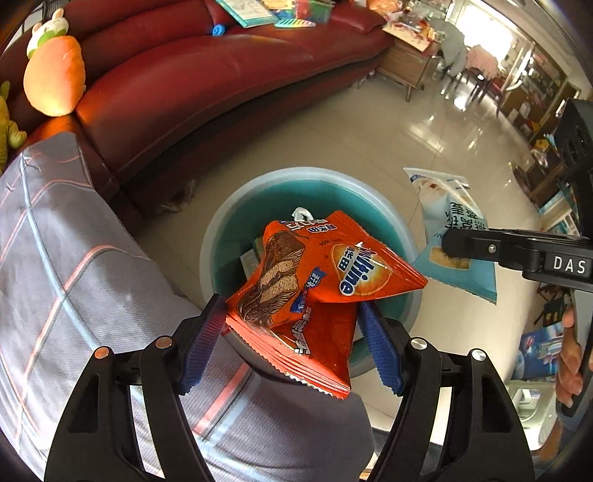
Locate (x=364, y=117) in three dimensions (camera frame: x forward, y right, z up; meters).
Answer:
(1.074, 0.411, 0.680)

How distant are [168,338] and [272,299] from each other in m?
0.044

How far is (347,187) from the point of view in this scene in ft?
0.871

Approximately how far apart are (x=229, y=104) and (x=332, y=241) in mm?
558

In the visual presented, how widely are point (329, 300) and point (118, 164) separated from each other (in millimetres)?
470

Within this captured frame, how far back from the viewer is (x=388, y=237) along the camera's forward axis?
0.264 metres

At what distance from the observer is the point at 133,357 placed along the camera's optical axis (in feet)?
0.204

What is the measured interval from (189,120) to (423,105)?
1.807m

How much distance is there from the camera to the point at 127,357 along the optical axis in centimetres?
6.2

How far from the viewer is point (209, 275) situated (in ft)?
0.638

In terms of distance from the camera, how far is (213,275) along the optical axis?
20.1cm

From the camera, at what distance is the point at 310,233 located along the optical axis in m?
0.107

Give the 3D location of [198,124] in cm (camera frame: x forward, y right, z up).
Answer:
(46.7, -21.9, 28.0)

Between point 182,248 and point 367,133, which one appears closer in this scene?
point 182,248

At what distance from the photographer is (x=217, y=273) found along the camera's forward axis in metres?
0.210

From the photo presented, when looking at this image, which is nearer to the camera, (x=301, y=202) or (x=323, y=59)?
(x=301, y=202)

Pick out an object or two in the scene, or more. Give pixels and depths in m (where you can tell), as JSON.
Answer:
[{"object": "orange Ovaltine wrapper", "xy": [315, 282], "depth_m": 0.089}, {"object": "grey plaid cloth", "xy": [63, 260]}, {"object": "red sofa", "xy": [193, 63], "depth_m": 0.406}, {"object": "teal bin", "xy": [326, 193], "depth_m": 0.280}]

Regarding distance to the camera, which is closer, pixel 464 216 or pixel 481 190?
pixel 464 216
